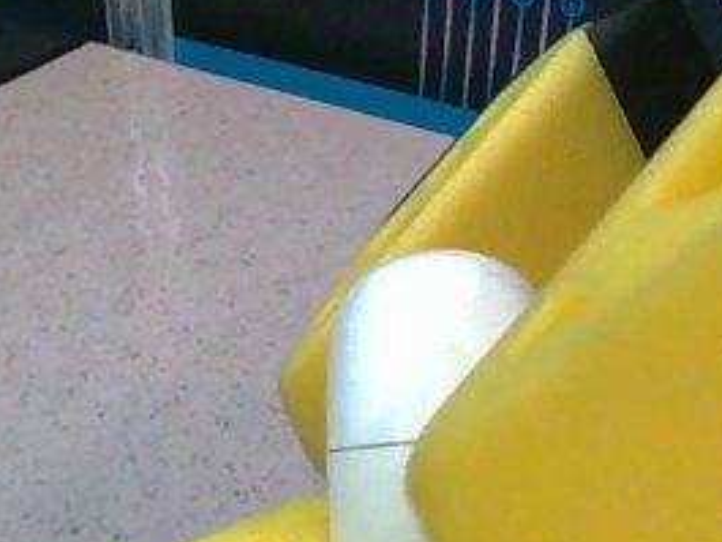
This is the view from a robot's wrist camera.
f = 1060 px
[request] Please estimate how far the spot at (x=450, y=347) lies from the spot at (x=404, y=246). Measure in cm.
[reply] 4.9cm
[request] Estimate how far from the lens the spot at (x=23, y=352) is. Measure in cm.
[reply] 54.2cm
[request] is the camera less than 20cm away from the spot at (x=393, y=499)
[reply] yes
